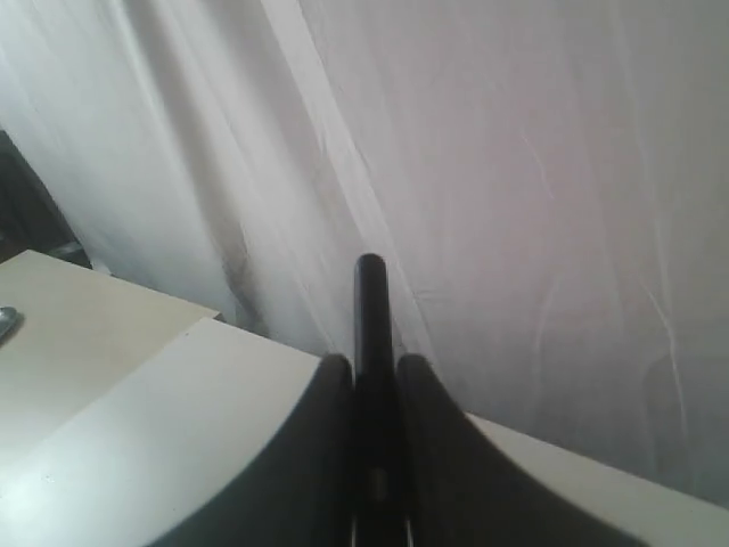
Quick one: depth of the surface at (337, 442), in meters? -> 0.089 m.
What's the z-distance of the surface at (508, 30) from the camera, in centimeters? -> Roughly 46.4 cm from the viewpoint.
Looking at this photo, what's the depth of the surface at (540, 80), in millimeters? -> 469 mm from the camera.
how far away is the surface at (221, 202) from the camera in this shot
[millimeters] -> The surface at (221, 202) sits about 969 mm away.
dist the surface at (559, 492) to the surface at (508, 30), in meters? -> I'd say 0.408 m.
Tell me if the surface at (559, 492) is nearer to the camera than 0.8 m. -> yes
